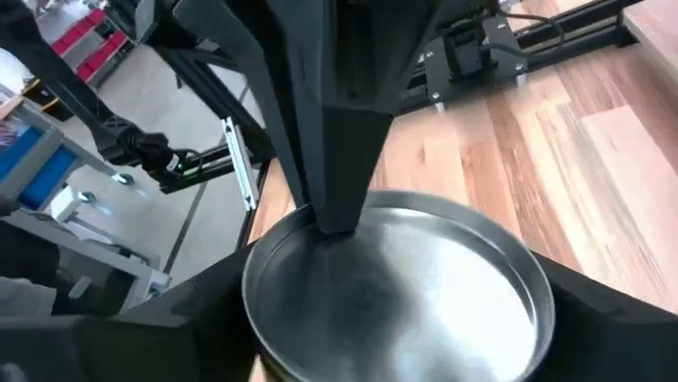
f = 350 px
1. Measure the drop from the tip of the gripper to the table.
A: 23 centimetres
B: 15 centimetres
A: 23 centimetres
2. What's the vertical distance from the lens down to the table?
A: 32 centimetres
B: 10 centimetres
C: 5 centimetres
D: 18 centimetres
A: 32 centimetres
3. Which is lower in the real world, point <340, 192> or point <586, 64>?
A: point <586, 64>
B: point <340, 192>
A: point <586, 64>
